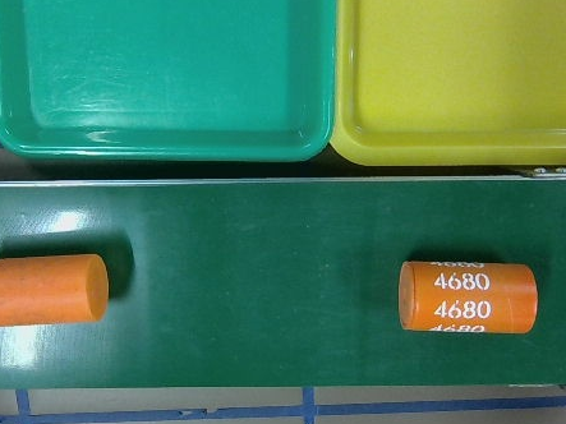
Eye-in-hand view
Estimate depth: the surface at 303,197.
A) 40.6 cm
B) 57.5 cm
C) 81.5 cm
D) 28.6 cm
A)
Please report the distance between the lens and the surface at 208,322.
A) 21.8 cm
B) 11.2 cm
C) 42.2 cm
D) 81.7 cm
C)
Give me the range from the camera to the surface at 409,115.
A) 155.9 cm
B) 46.0 cm
C) 84.7 cm
B)
Find the depth of the surface at 397,289.
A) 41.8 cm
B) 27.3 cm
A)
How much distance separates the camera from the surface at 424,181?
A) 141.4 cm
B) 21.6 cm
C) 40.4 cm
D) 75.6 cm
C)
Is the separation between the surface at 254,78 and the camera under 30 cm?
A) Yes
B) No
B)
How far back from the lens is the surface at 456,358?
A) 42.7 cm
B) 69.3 cm
A)
I'm wondering how far the surface at 303,197 is from the surface at 397,289.
A) 9.4 cm
B) 19.8 cm
A)
